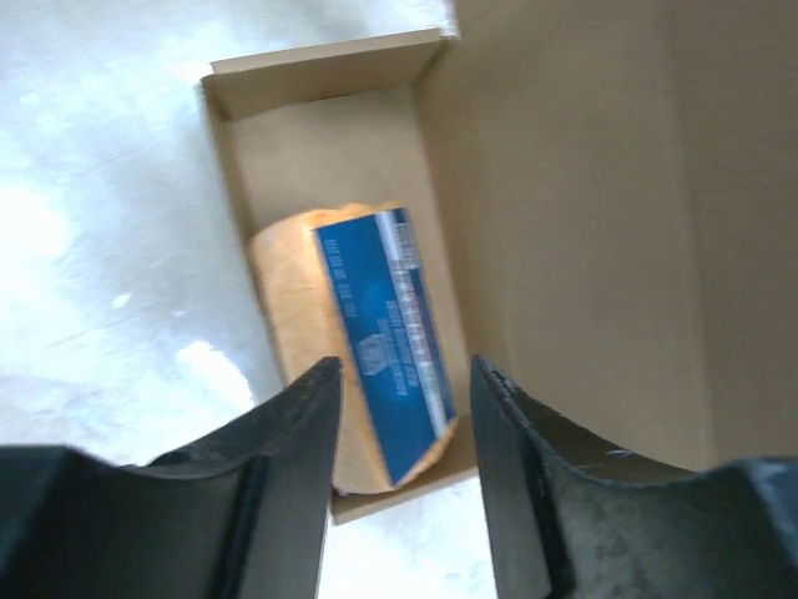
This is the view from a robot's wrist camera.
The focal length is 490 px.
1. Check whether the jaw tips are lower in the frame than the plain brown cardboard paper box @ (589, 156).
Yes.
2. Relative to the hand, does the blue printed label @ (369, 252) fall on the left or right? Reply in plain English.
Going by the photo, left.
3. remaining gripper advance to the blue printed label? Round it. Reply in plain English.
About 2 inches.
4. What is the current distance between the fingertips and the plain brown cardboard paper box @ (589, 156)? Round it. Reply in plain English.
Around 3 inches to the plain brown cardboard paper box.
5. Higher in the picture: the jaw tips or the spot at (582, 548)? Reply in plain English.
The jaw tips are higher in the picture.
